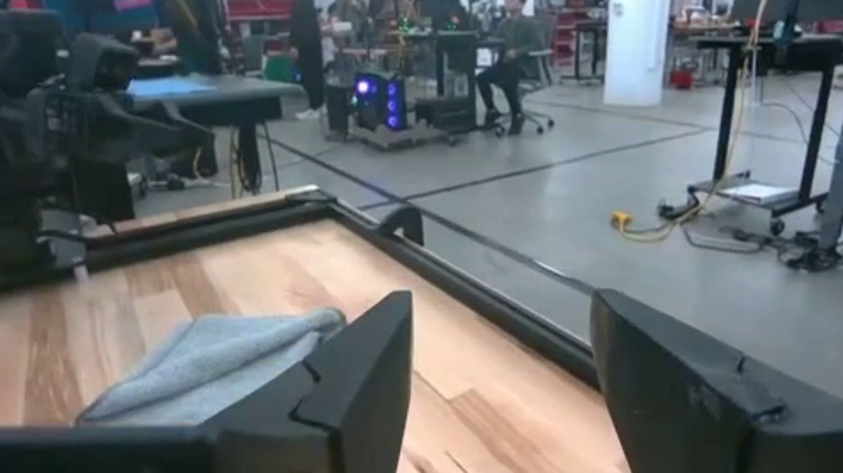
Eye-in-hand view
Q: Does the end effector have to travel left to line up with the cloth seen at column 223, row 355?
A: Yes
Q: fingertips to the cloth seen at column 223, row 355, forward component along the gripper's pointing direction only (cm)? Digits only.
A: 27.0
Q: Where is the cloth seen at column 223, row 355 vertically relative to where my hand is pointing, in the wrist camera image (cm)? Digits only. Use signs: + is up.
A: -20.0
